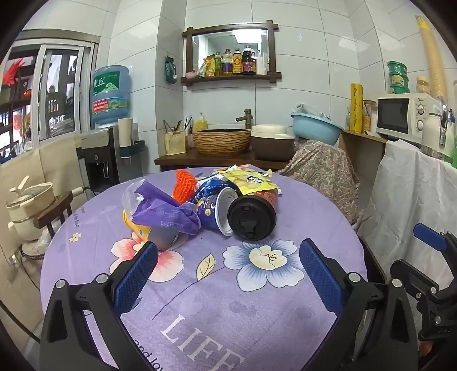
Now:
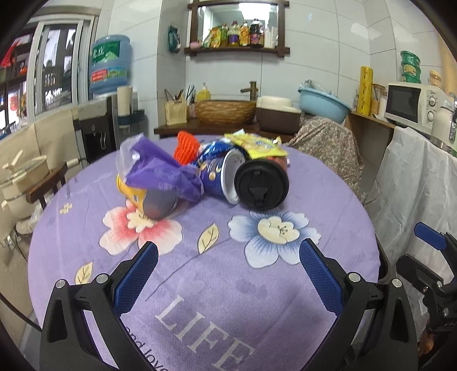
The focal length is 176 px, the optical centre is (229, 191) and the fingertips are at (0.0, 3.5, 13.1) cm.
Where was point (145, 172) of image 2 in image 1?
[148, 212]
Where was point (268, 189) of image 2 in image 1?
[257, 222]
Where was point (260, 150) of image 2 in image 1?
[251, 186]
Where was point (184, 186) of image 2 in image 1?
[183, 222]
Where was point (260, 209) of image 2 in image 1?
[251, 240]
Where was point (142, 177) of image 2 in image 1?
[146, 217]
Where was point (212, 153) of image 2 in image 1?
[208, 190]
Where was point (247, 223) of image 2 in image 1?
[240, 253]
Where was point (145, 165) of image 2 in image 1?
[148, 205]
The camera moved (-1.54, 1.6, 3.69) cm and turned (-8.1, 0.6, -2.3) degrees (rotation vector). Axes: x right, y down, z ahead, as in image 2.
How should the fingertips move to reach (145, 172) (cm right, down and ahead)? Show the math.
In image 1: (148, 212)
Lens distortion: too large to triangulate
Estimated depth ≈ 20.6 cm
Right of the camera ≈ -10.8 cm
Down from the camera ≈ -2.4 cm
Offset = (right, down, depth) - fingertips = (-10.8, -2.4, 20.6) - (0.0, 3.5, 13.1) = (-10.8, -5.9, 7.5) cm
Between the fingers? no
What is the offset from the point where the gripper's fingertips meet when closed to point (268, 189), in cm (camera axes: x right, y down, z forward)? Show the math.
In image 1: (257, 222)
Lens distortion: small
Without the rotation = (257, 222) rotated by (8.1, -0.6, 2.3) degrees = (254, 198)
Parallax in x = 254 - 268 = -14 px
Pixels from centre = 254 - 229 = 25 px
Depth = (focal length · move right - pixels from centre · move ahead) / parallax = (176 · (-1.54) - 25 · 3.69) / (-14) = (-271.04 - 92.25) / (-14) = -363.29 / (-14) = 25.9 cm
Right of the camera = (x - centre x) · depth / focal length = (268 - 229) · 25.9 / 176 = 5.7 cm
Down from the camera = (y - centre y) · depth / focal length = (189 - 191) · 25.9 / 176 = -0.3 cm
Offset = (right, down, depth) - fingertips = (5.7, -0.3, 25.9) - (0.0, 3.5, 13.1) = (5.7, -3.8, 12.8) cm
Between the fingers? no
